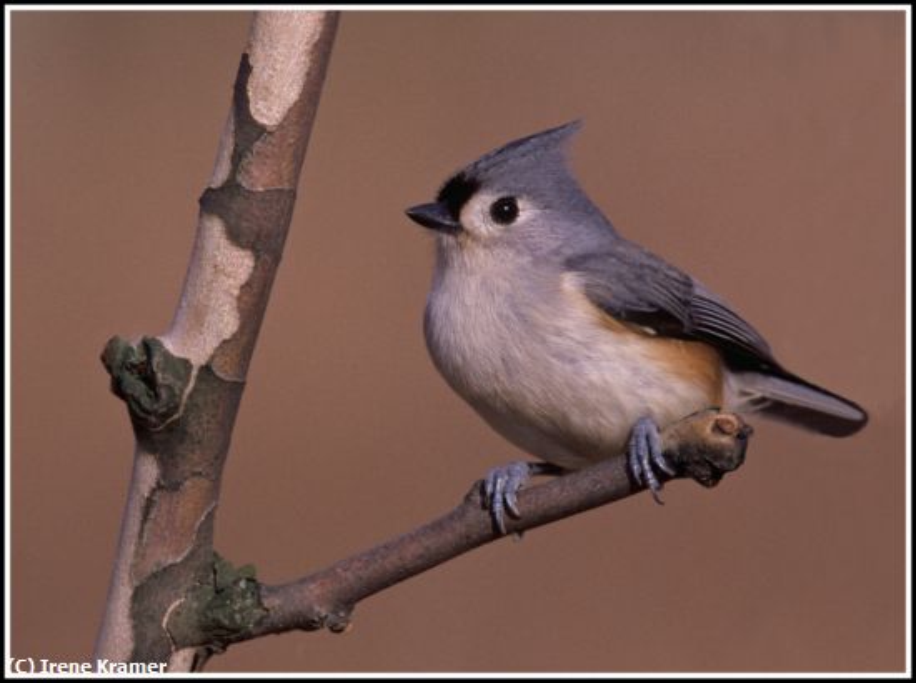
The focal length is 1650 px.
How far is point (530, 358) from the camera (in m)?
0.429
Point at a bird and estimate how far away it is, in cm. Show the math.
Pixel: (583, 327)
Opposite edges: (407, 210), (850, 433)
Span in pixels = √((850 − 407)² + (433 − 210)²) = 496 px
True span ≈ 13.5 cm
Depth = focal length × true span / span in pixels = 1650 × 13.5 / 496 = 44.9 cm
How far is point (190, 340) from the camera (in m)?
0.352
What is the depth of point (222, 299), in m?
0.349
